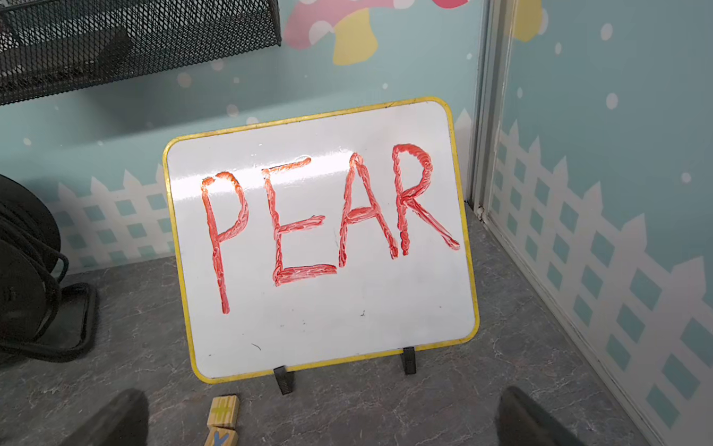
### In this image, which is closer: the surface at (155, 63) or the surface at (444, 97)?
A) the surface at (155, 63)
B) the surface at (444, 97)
A

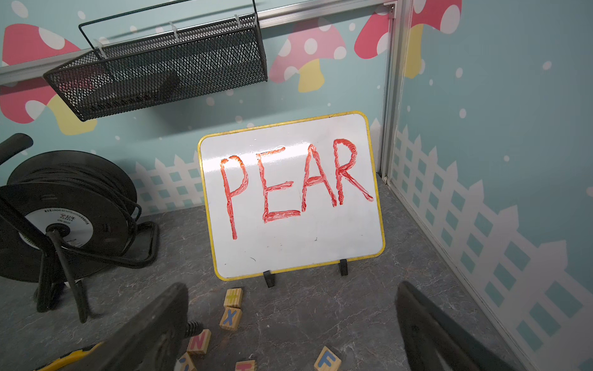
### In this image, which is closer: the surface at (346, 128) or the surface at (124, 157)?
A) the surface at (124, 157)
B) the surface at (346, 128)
B

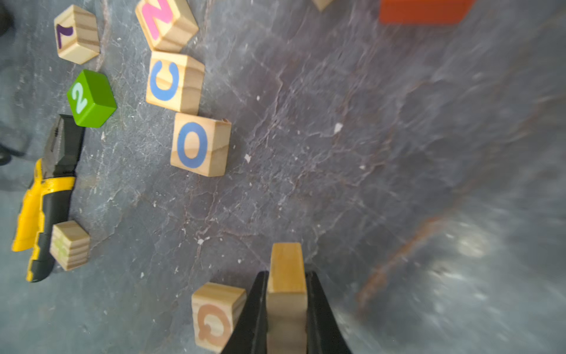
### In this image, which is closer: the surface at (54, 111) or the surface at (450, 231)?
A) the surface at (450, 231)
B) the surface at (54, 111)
A

